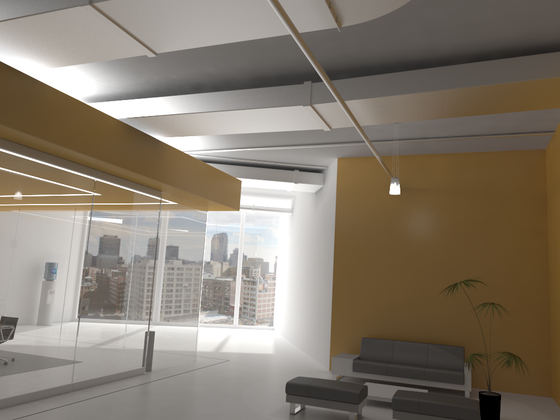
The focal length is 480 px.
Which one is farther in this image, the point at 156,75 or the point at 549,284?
the point at 549,284

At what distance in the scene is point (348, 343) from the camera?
32.5 feet

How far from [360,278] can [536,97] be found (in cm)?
527

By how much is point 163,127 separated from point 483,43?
185 inches

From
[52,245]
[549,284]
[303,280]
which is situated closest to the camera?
[52,245]

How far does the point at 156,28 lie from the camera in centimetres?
474

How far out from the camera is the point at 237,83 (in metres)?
6.95

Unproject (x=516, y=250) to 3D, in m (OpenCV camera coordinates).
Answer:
(4.42, 0.76, 9.07)

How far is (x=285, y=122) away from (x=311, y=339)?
21.2 ft

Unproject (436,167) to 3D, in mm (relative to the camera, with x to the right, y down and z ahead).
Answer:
(3179, -860, 9839)

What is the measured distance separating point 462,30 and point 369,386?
5453mm

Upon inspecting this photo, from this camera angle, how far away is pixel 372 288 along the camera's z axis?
991 centimetres

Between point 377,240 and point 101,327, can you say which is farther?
point 377,240

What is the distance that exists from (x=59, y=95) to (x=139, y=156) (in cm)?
171

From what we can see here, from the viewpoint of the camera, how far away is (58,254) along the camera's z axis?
681 cm

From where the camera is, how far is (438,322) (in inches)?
369

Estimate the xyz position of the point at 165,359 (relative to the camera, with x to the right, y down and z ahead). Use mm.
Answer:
(-2165, 2816, 9164)

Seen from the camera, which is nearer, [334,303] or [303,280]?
[334,303]

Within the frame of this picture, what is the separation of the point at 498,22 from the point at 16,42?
5.10m

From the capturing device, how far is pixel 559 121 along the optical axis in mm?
7690

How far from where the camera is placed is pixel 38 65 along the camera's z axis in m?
5.77

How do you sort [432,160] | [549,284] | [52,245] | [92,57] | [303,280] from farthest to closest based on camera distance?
[303,280] → [432,160] → [549,284] → [52,245] → [92,57]

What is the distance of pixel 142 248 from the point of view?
8.54 m
